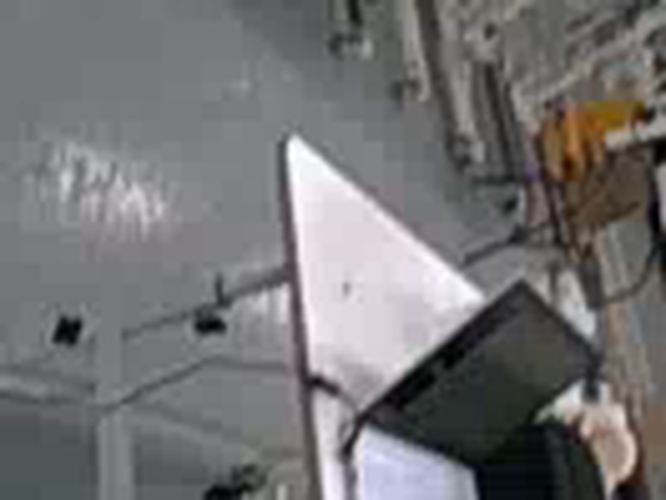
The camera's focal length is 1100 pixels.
Prompt: Depth of the surface at (254, 2) minus depth of the surface at (320, 487)?
A: 2.98 metres B: 2.06 metres
Response: B

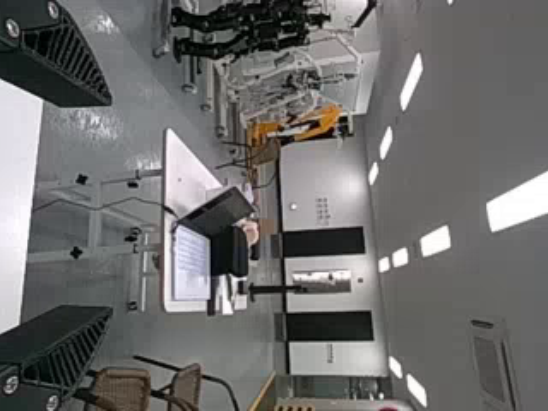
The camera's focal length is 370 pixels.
Prompt: Depth of the surface at (244, 334) minus depth of the surface at (187, 271)?
A: 3.99 metres B: 8.12 metres
Response: A

